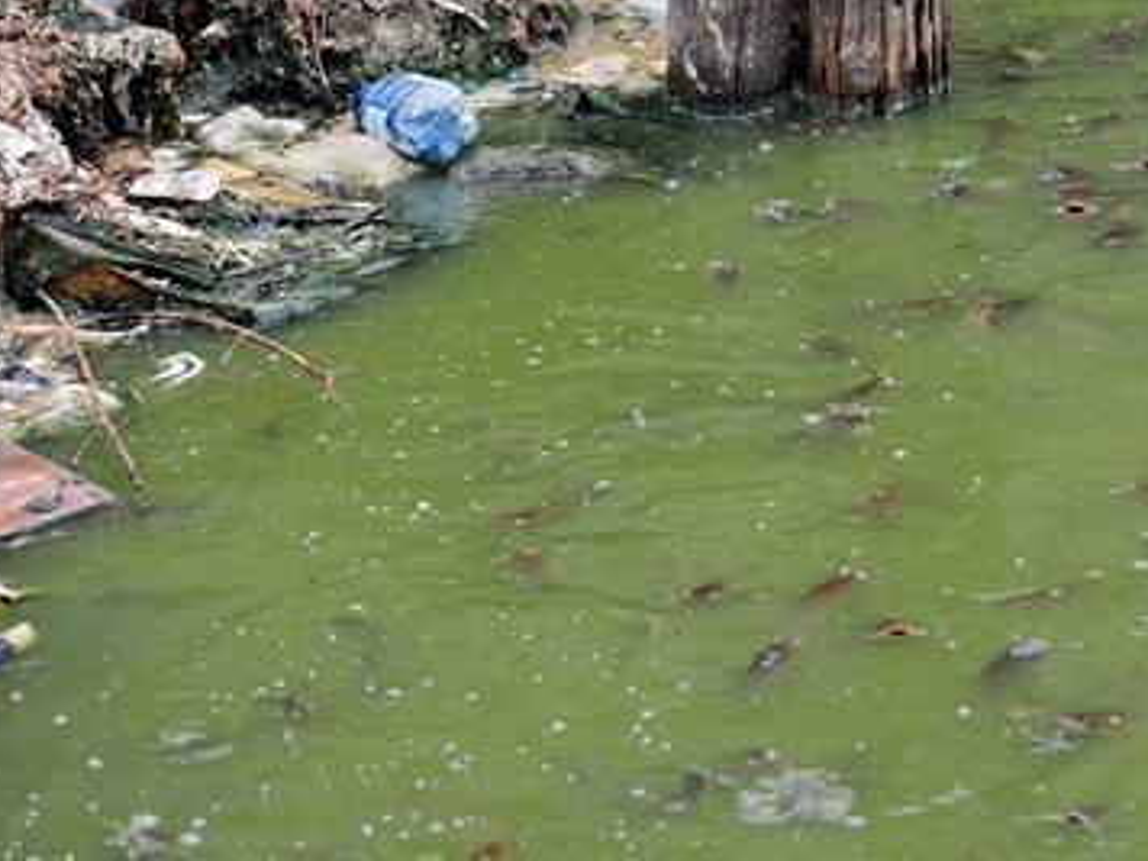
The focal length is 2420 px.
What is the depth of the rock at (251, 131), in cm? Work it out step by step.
Opposite edges: (198, 144), (304, 121)
Physical size ≈ 35.6 cm
Size in the image = √((304 - 198)² + (144 - 121)²) = 108 px
Depth = focal length × physical size / size in the image = 2420 × 35.6 / 108 = 797.7 cm
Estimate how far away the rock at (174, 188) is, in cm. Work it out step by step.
Opposite edges: (127, 188), (222, 188)
Physical size ≈ 28.6 cm
Size in the image = 222 - 127 = 95 px
Depth = focal length × physical size / size in the image = 2420 × 28.6 / 95 = 728.5 cm
